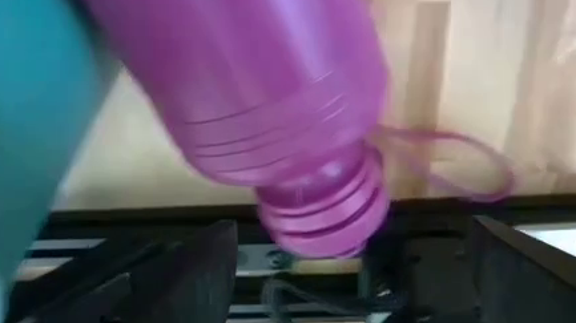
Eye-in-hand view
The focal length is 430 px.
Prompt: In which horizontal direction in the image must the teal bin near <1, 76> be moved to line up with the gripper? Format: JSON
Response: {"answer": "right"}

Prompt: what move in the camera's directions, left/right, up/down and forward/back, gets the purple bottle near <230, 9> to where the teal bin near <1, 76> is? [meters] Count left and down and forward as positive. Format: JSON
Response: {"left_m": 0.048, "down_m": 0.019, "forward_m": -0.012}

